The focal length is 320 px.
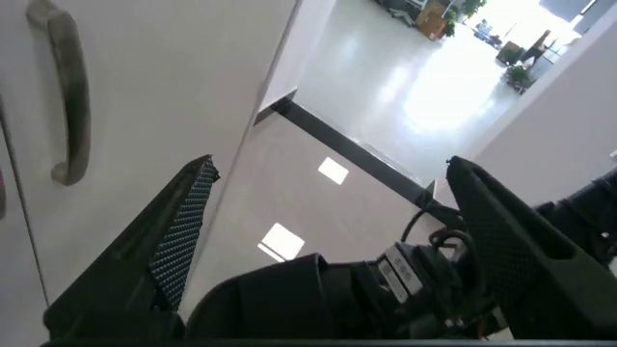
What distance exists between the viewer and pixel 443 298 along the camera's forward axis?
0.25 metres

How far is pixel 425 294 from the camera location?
253mm

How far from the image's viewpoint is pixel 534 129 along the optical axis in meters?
1.17

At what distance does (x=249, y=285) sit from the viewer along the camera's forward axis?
0.28m

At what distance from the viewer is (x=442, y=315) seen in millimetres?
255

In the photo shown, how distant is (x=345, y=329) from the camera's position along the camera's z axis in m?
0.27

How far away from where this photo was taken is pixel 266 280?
28.6 cm

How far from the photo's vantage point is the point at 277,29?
34.2cm

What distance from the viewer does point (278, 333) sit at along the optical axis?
0.842 feet
